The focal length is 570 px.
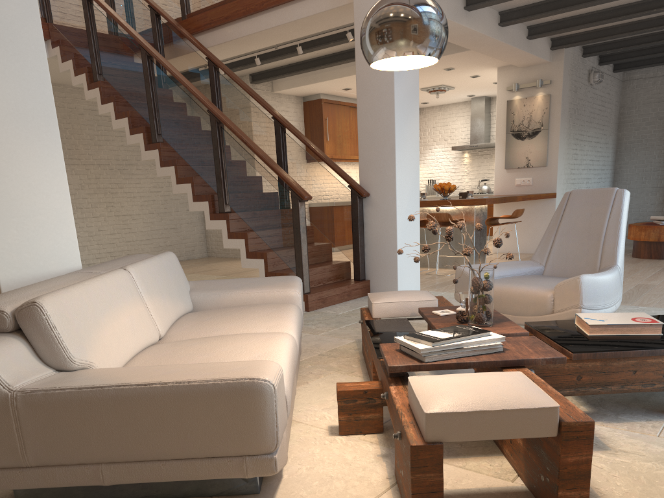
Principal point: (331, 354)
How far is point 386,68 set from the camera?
220cm

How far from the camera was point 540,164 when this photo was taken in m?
8.60

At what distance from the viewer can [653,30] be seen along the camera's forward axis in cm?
734

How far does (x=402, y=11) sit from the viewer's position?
1.91 metres

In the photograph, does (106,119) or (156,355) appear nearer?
(156,355)

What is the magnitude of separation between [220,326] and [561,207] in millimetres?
2672

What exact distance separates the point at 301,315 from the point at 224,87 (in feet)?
14.5

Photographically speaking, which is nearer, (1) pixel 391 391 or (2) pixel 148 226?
(1) pixel 391 391

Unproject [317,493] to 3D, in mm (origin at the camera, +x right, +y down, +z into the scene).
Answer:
(-53, 504, 2053)

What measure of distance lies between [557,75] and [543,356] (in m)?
7.59

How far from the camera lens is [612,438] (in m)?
2.37

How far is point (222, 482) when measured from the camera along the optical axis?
6.72 feet

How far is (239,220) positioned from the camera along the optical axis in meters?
5.79

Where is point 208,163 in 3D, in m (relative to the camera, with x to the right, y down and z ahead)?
(-1.26, -1.94, 5.75)

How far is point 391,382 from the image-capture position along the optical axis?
227 cm

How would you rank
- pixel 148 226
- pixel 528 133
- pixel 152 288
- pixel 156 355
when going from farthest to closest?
pixel 148 226
pixel 528 133
pixel 152 288
pixel 156 355

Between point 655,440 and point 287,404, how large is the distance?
153cm

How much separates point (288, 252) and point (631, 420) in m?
3.54

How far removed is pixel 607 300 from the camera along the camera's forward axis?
3365 mm

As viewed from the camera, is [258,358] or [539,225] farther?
[539,225]

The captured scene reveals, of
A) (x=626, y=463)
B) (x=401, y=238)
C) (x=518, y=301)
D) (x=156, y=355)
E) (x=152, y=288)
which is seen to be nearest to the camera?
(x=626, y=463)

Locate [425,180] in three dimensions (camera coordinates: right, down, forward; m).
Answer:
(2.13, -3.95, 12.86)

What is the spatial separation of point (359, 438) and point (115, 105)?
223 inches
